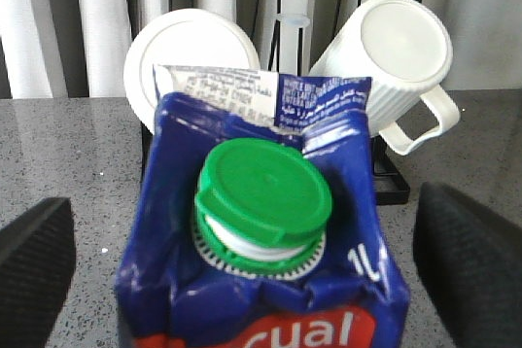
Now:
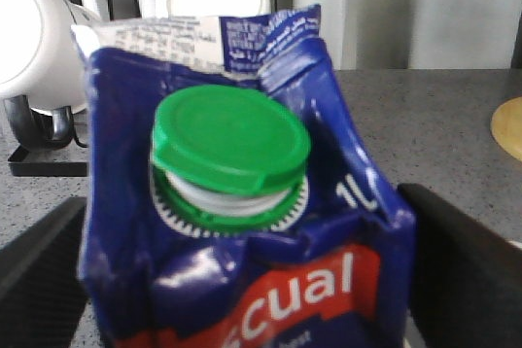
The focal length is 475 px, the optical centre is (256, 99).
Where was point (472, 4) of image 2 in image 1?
[505, 34]
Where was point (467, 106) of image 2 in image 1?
[516, 124]
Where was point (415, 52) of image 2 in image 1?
[451, 74]
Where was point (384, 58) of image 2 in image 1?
hidden
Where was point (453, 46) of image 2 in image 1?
[483, 69]
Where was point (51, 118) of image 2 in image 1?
hidden
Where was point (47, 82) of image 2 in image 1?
hidden
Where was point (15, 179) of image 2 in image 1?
hidden
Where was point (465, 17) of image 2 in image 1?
[497, 44]
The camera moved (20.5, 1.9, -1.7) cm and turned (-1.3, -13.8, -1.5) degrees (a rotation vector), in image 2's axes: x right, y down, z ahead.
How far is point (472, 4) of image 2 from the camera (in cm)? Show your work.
In image 1: (505, 34)
Lens distortion: small
Without the rotation = (505, 34) rotated by (1.3, 13.8, 1.5) degrees = (679, 19)
Shift in x = 679 - 472 = 207 px
Pixels from centre = 679 - 256 = 423 px
Depth = (focal length × move right - pixels from centre × move ahead) / shift = (475 × 20.5 - 423 × (-1.7)) / 207 = (9737.5 - (-719.1)) / 207 = 10456.6 / 207 = 50.5 cm
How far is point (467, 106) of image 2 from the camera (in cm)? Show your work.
In image 1: (516, 124)
Lens distortion: small
Without the rotation = (516, 124) rotated by (1.3, 13.8, 1.5) degrees = (690, 127)
Shift in x = 690 - 467 = 223 px
Pixels from centre = 690 - 256 = 434 px
Depth = (focal length × move right - pixels from centre × move ahead) / shift = (475 × 20.5 - 434 × (-1.7)) / 223 = (9737.5 - (-737.8)) / 223 = 10475.3 / 223 = 47.0 cm
